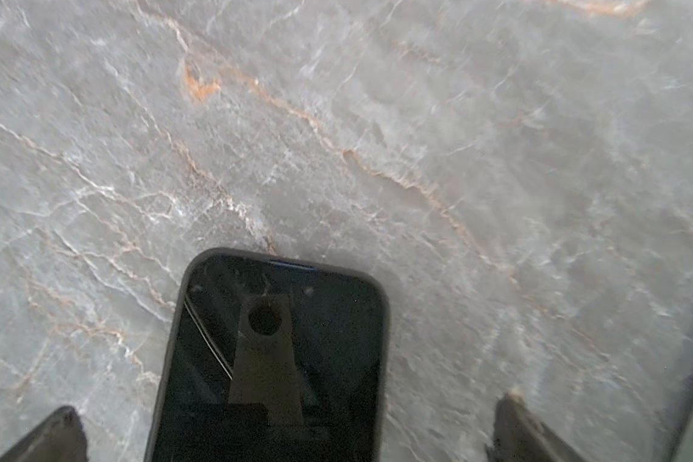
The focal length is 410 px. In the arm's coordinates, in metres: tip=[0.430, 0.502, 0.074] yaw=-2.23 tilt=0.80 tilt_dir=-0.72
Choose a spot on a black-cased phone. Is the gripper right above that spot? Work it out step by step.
Black-cased phone: at (261, 453)
Spot straight below the gripper: (273, 405)
Gap right in the picture ≈ -0.004 m
Gap up in the picture ≈ -0.013 m
Picture right, in the arm's axes = (cos(yaw), sin(yaw)) = (cos(-2.23), sin(-2.23)) = (-0.612, -0.790)
Picture up, in the arm's axes = (-sin(yaw), cos(yaw)) = (0.790, -0.612)
Move = gap right × picture right + gap up × picture up = -0.004 × (-0.612, -0.790) + (-0.013) × (0.790, -0.612) = (-0.008, 0.011) m
Target = tip + move = (0.430, 0.502) + (-0.008, 0.011) = (0.422, 0.513) m
Length of the move = √((-0.008)² + 0.011²) = 0.014 m
Lined up (within 0.02 m)? 0.014 < 0.02, so yes
